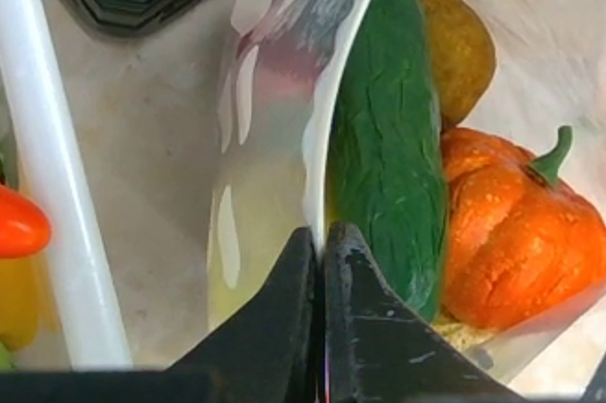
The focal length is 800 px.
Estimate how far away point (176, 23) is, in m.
0.365
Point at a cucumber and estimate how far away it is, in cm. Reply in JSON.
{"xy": [387, 170], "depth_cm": 24.5}
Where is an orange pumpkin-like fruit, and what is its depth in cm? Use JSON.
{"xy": [529, 244], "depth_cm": 25.7}
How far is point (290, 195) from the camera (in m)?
0.152
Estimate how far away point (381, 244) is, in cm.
23.8
